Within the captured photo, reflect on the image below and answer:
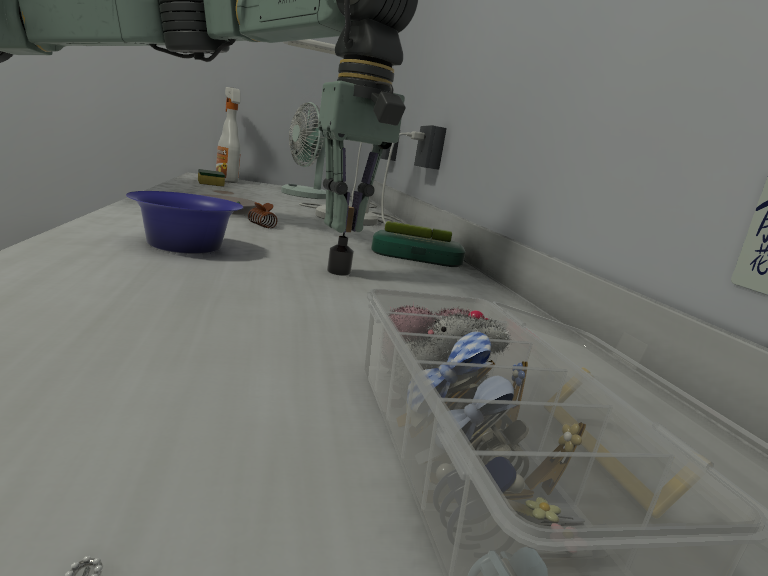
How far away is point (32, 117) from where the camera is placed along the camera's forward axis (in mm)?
1461

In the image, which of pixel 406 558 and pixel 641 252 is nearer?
pixel 406 558

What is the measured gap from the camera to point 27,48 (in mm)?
761

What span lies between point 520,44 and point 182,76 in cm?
115.1

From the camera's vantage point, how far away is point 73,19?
0.735m

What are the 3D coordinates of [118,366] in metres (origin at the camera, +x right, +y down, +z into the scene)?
(-0.165, 0.049, 0.310)

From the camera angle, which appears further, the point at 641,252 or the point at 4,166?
the point at 4,166

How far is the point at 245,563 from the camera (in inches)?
7.21

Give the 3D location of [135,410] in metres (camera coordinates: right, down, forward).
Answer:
(-0.133, 0.065, 0.266)

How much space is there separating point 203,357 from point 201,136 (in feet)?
4.627

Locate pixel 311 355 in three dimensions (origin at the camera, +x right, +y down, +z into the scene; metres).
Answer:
(-0.054, 0.050, 0.371)

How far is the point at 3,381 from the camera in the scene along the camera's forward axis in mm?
273

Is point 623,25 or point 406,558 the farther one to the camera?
point 623,25

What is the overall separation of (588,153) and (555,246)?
0.113 m

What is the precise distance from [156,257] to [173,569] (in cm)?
45.0

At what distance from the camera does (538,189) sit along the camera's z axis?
2.165 ft

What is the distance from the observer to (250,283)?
1.720ft

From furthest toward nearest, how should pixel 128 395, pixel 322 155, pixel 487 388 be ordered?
pixel 322 155, pixel 128 395, pixel 487 388

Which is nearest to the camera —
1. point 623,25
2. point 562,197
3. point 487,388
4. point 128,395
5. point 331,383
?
point 487,388

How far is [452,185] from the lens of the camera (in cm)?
96.9

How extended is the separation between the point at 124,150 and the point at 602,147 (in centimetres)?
146.2

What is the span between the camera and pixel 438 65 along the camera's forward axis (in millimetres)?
1124

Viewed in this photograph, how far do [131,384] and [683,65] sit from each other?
1.667ft
